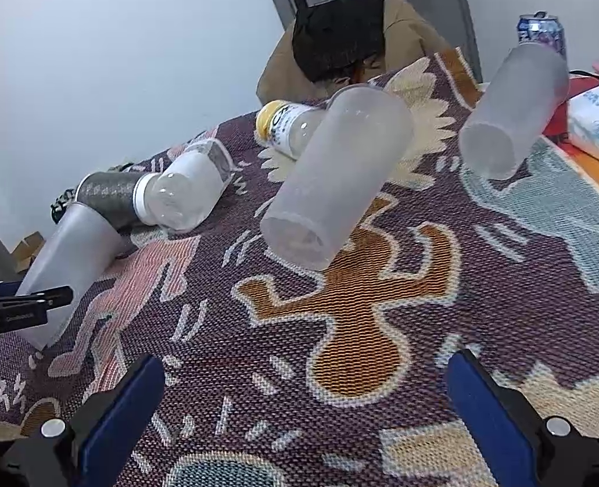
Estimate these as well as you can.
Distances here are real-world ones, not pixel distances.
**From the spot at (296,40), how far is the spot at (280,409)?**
Roughly 97.6 centimetres

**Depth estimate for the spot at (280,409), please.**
Roughly 17.9 centimetres

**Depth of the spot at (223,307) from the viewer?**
Roughly 25.9 centimetres

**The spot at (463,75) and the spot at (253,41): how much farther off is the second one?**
Roughly 107.9 centimetres

